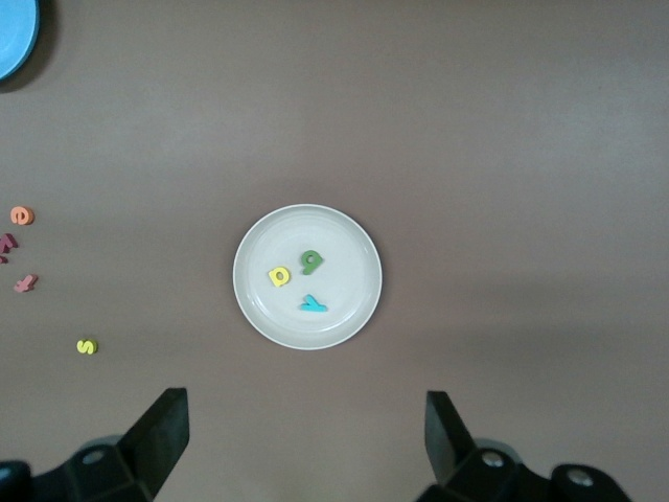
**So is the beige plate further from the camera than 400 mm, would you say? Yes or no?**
Yes

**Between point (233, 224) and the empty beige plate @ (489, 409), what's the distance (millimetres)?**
I don't see the empty beige plate anywhere in the frame.

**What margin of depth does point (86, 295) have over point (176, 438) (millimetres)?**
My estimate is 443 mm.

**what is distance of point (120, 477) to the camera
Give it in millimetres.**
It's 100 mm away.

